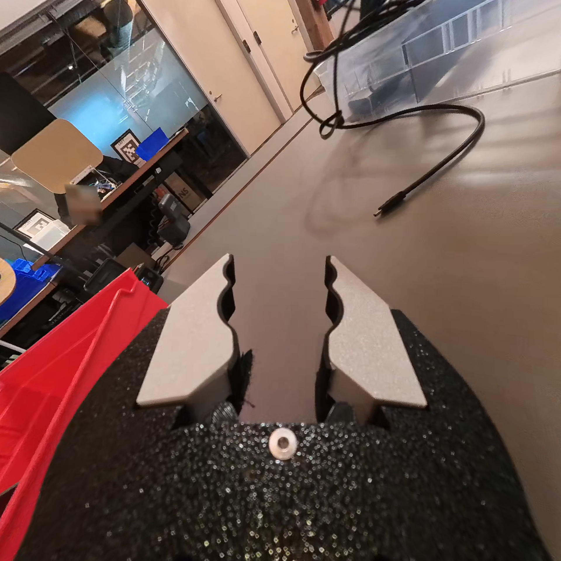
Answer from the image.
(1) i need the depth for the smooth grey-brown table at 394,273
(in m)
Solution: 0.18
(2) What is the true 3D distance from pixel 319,143 to the bright red plastic bin at 60,379 (m)?
Solution: 0.54
(3) Tell me the distance from the viewpoint to the bright red plastic bin at 60,379. (in m)
Solution: 0.27
(4) What's the depth to pixel 217,89 (m)?
Solution: 3.51
(5) Say the depth of pixel 0,365. (in m)
Solution: 1.43
(6) From pixel 84,341, how far is the smooth grey-brown table at 394,273 (m)?
Solution: 0.32
(7) what depth is pixel 84,341 at
(in m)
Solution: 0.25
(8) What's the length of the vector from pixel 103,29 to pixel 209,13 (m)?
Solution: 1.38
